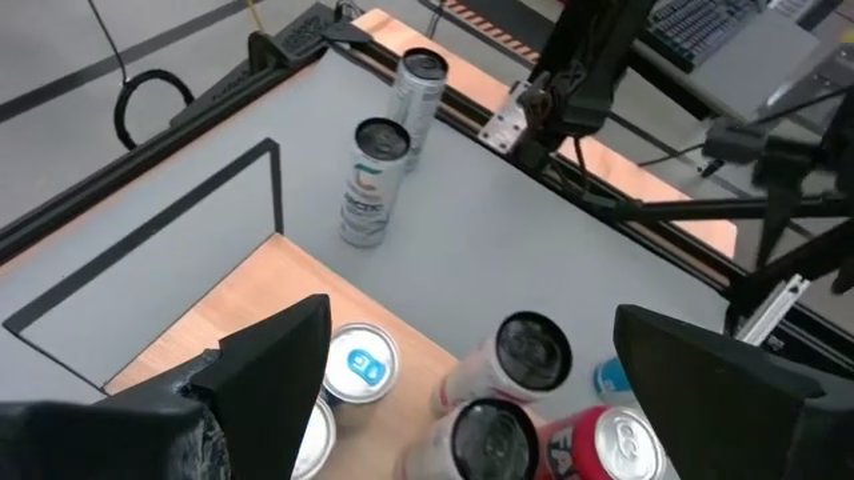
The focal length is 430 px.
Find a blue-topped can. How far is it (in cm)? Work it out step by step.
Location: (362, 367)
Edge pixels: (355, 403), (370, 325)
Span in the image = sqrt((370 - 355)^2 + (403 - 325)^2) = 79 px
Actual span ≈ 5.0 cm
Depth = focal length * actual span / span in the image = 430 * 5.0 / 79 = 27.2 cm
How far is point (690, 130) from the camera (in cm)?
238.7
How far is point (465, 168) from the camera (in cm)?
62.5
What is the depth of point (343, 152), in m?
0.58
